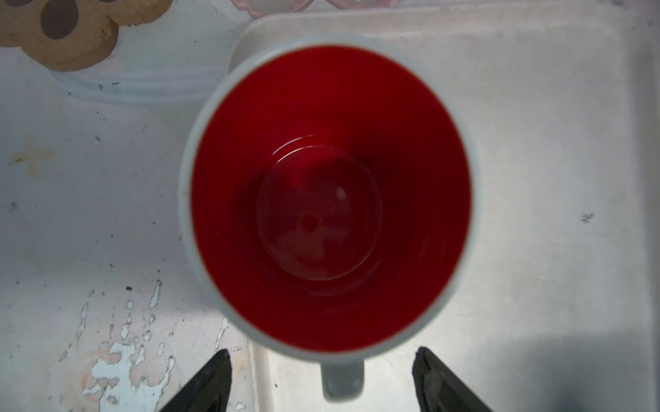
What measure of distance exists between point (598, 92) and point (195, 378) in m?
0.271

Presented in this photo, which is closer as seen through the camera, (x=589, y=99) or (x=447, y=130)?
(x=447, y=130)

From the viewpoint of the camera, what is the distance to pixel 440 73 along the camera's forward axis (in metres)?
0.147

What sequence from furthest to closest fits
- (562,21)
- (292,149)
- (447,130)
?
(562,21) > (292,149) > (447,130)

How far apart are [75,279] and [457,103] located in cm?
25.4

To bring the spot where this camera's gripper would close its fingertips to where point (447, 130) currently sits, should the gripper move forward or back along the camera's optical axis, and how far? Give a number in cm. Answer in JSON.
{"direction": "back", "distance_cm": 2.4}

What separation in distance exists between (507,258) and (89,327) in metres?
0.262

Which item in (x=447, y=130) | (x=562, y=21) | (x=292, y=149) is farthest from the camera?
(x=562, y=21)

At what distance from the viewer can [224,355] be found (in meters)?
0.090

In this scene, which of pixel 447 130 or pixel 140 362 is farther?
pixel 140 362

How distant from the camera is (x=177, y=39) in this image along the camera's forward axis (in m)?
0.139

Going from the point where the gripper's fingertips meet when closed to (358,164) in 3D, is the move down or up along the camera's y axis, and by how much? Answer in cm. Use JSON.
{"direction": "up", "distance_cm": 8.2}

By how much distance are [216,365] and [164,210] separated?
0.098m

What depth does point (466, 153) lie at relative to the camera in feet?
0.220

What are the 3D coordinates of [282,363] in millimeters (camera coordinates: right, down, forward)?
(-24, 79, 141)

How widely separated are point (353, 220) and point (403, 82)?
2.93 inches

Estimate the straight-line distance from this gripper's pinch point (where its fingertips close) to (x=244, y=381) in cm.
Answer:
7.7

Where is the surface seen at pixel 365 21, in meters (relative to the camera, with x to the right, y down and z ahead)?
(0.027, -0.116, 0.143)

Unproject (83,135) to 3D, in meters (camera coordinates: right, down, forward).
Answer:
(-0.141, -0.049, 0.137)

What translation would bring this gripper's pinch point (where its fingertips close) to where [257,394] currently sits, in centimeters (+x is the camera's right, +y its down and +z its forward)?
(-3.8, 4.6, 4.6)

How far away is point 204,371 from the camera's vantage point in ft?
0.260

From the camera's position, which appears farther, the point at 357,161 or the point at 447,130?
the point at 357,161

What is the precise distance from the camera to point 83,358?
138 mm

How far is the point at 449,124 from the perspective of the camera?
6.8cm

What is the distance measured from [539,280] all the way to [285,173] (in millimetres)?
175

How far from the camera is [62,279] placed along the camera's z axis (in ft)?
0.450

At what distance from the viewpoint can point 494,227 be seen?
0.149 m
